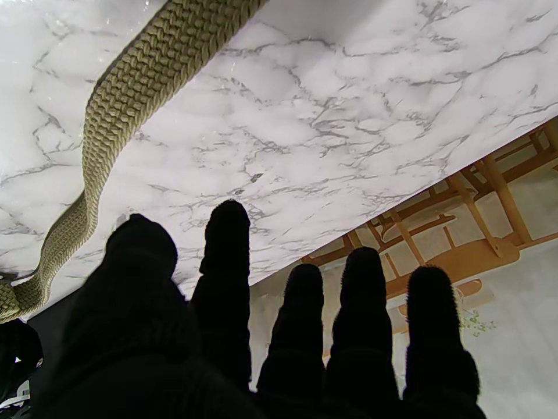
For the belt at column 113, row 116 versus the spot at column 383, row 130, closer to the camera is the belt at column 113, row 116.
